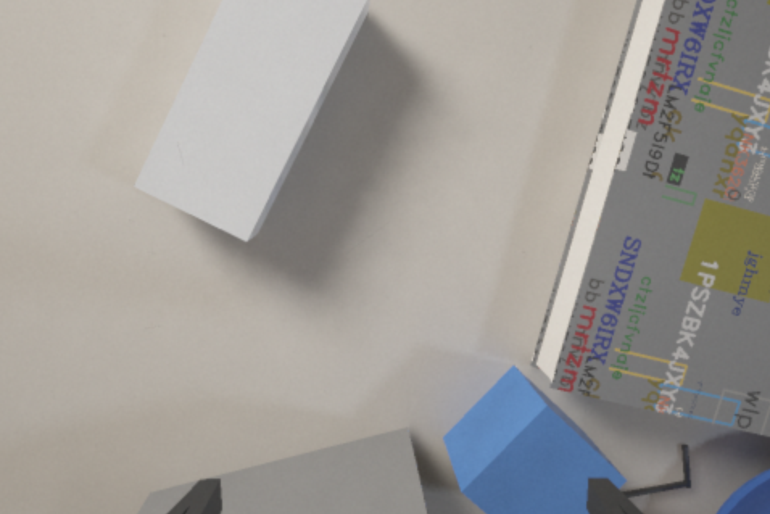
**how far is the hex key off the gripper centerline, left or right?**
11.4 cm right

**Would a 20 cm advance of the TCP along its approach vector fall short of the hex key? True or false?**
false

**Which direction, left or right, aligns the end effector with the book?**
right

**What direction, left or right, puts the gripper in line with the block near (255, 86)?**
left

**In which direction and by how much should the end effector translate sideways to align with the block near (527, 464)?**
4.3 cm right

